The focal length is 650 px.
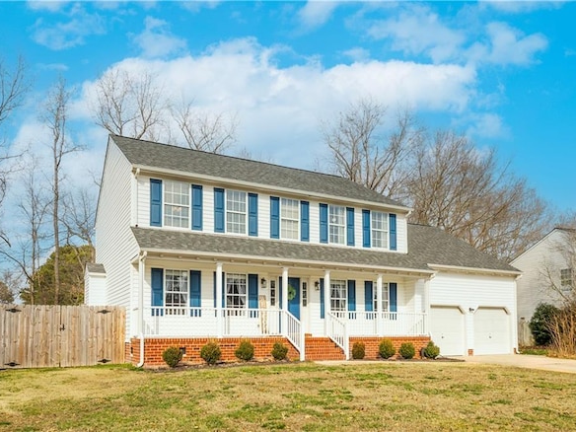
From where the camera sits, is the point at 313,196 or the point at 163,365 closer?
the point at 163,365

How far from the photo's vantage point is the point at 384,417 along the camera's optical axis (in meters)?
10.3

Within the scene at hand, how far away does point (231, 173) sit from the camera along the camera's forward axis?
75.7 ft

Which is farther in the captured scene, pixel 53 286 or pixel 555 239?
pixel 53 286

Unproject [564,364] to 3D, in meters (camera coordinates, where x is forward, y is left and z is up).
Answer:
(20.92, -8.80, -4.72)

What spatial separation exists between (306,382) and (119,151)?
11.9 metres

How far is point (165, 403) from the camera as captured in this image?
1161 centimetres

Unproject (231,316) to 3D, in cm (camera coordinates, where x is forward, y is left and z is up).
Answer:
(2094, 182, -322)

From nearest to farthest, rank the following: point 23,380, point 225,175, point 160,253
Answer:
point 23,380, point 160,253, point 225,175

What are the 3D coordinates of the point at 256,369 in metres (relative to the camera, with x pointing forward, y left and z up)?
(16.99, 0.81, -4.00)

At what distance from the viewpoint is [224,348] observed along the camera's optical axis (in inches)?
763

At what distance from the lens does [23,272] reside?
3862 centimetres

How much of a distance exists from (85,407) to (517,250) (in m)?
38.7

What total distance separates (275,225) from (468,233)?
22.8m

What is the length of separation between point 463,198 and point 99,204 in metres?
24.6

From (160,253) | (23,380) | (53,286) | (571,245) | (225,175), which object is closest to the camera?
(23,380)

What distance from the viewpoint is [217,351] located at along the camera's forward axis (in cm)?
1855

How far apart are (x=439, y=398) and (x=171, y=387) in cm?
551

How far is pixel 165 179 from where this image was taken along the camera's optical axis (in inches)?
819

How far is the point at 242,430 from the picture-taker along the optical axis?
9.48m

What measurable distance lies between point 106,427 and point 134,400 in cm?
231

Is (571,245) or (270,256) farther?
(571,245)

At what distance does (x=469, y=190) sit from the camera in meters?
42.8
